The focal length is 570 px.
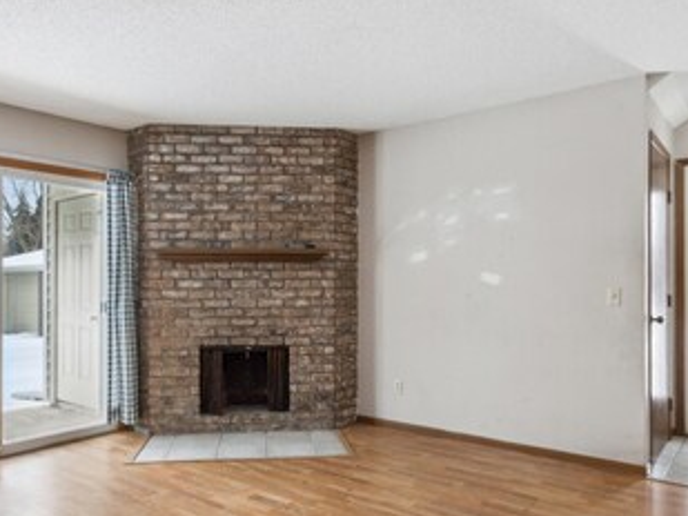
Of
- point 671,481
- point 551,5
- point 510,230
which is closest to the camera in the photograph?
point 551,5

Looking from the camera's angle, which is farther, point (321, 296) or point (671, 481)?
point (321, 296)

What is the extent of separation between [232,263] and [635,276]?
3.02 m

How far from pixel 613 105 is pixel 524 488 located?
2617mm

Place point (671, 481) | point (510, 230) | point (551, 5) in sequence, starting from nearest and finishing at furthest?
point (551, 5)
point (671, 481)
point (510, 230)

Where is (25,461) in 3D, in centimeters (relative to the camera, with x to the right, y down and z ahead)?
(-231, 148, 386)

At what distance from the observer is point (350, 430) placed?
16.1 ft

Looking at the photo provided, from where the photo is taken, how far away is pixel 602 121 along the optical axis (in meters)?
4.11

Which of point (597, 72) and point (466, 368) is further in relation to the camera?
point (466, 368)

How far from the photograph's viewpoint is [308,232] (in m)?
4.93

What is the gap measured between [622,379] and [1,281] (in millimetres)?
4468

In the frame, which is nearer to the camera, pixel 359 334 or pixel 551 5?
pixel 551 5

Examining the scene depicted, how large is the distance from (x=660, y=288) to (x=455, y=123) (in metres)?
1.99

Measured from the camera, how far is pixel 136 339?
476 cm

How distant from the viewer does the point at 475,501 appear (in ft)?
10.8

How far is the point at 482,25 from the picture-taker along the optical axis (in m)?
3.10

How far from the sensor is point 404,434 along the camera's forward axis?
4.76 m

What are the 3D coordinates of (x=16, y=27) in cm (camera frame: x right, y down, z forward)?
(-172, -120, 290)

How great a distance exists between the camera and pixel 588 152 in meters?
4.16

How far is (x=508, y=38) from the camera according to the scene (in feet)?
10.8

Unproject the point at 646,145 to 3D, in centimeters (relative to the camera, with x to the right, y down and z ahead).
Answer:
(198, -73, 396)

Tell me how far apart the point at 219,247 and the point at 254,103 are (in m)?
1.22

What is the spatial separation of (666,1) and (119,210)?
398cm
